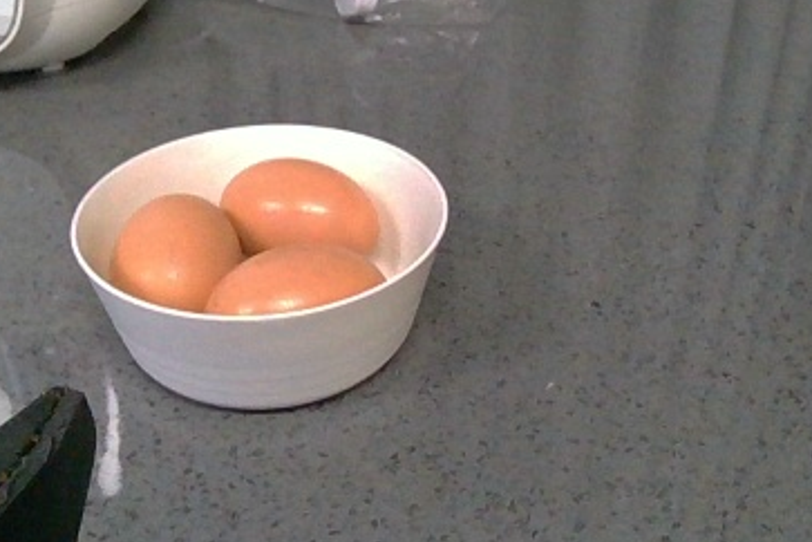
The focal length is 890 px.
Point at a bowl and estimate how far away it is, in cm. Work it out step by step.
Position in the image: (282, 359)
Endpoints: (81, 266), (430, 266)
Apparent size = 430 − 81 = 349 px
Physical size ≈ 10.6 cm
Depth = focal length × physical size ÷ apparent size = 890 × 10.6 ÷ 349 = 27.0 cm
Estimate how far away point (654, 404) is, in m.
0.275
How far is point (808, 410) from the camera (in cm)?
27.1
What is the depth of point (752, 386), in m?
0.281
